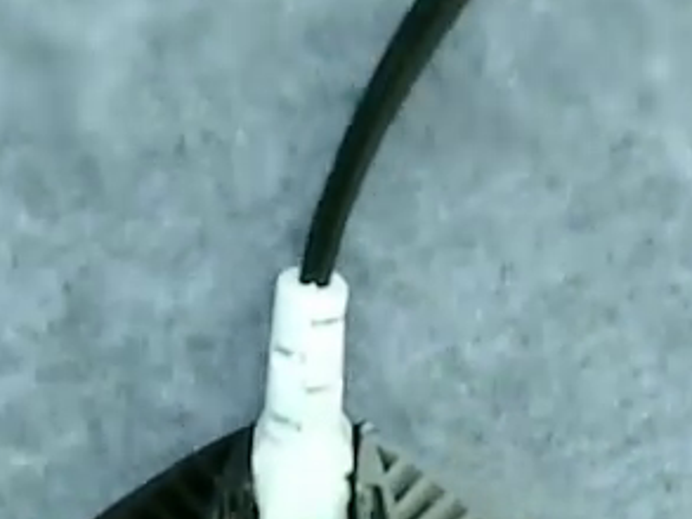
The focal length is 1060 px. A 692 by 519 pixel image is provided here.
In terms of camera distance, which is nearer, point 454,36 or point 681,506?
point 454,36

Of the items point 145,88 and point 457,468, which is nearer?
point 145,88

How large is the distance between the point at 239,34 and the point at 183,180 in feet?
0.05

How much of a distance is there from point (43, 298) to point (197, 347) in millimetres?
17

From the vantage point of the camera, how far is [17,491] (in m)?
0.12

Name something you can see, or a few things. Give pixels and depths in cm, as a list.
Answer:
- white two-prong plug (298,501): 11.8 cm

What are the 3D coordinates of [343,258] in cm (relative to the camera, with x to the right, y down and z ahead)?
(0.0, 0.0, 11.4)

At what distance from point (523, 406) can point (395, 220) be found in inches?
1.18

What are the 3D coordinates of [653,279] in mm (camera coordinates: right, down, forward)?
(34, 2, 120)

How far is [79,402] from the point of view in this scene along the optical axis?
0.389 ft

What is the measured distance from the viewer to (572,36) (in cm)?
10.5

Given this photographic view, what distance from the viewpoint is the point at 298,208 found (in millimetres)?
110

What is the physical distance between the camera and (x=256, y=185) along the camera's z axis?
0.356 ft

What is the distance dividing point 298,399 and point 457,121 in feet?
0.11

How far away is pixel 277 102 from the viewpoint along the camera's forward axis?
0.343 ft

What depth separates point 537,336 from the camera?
0.12m

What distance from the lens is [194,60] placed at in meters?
0.10
